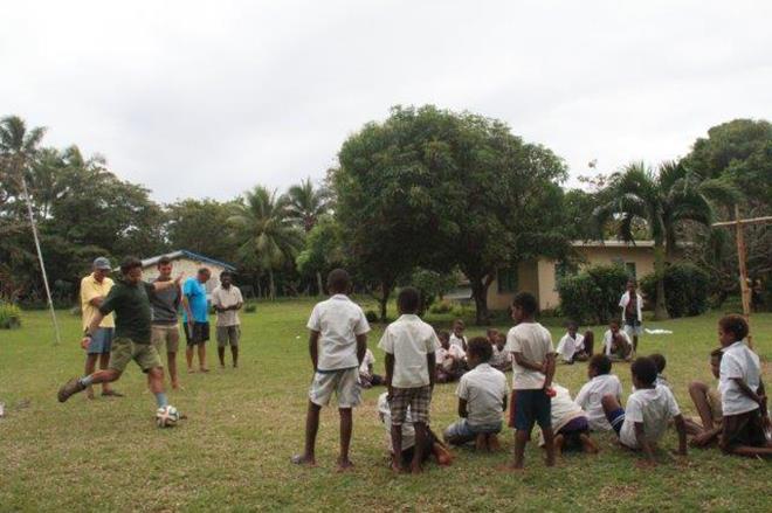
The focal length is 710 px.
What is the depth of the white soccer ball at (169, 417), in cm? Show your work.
Opposite edges: (155, 415), (181, 415)
True size ≈ 27.0 cm
Size in the image = 181 − 155 = 26 px
Depth = focal length × true size ÷ size in the image = 710 × 27.0 ÷ 26 = 737.3 cm
